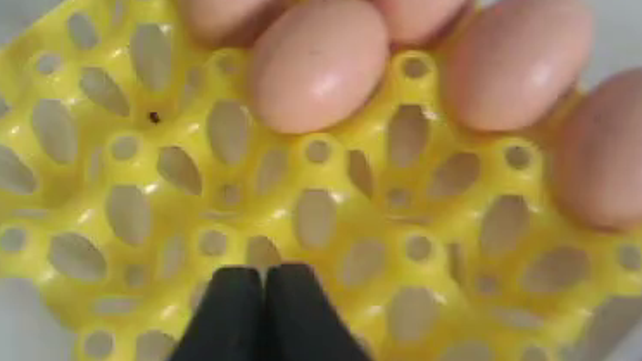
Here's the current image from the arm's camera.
Q1. Given the gripper's current pointing direction, how far ahead of the fingertips is the eggs at column 320, row 63? Use a full sentence.
A1. The gripper's remaining advance to be level with the eggs at column 320, row 63 is 0.162 metres.

Q2. Horizontal alignment with the eggs at column 320, row 63 requires moving which way, left or right? Use a full sentence.
A2. With respect to the fingers, the eggs at column 320, row 63 is located on the right.

Q3. Checking: how far is the tray at column 100, row 213 from my camera right now? Use a full sentence.
A3. The depth of the tray at column 100, row 213 is 0.290 metres.

Q4. How far laterally do the gripper fingers have to travel to be aligned with the tray at column 100, row 213? Use a full sentence.
A4. With respect to the gripper tips, the lateral displacement of the tray at column 100, row 213 is 0.051 metres left.

